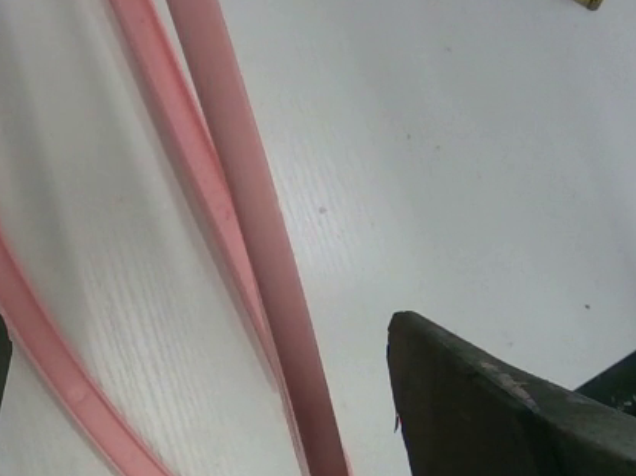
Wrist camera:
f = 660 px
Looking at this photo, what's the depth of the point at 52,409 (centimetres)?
24.7 centimetres.
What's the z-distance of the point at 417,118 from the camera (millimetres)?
It's about 367 millimetres away.
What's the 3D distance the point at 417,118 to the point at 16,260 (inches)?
I'd say 8.7 inches.
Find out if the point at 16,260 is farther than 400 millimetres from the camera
no
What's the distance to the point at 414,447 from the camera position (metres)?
Roughly 0.135 metres.
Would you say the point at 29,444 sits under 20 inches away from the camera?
yes
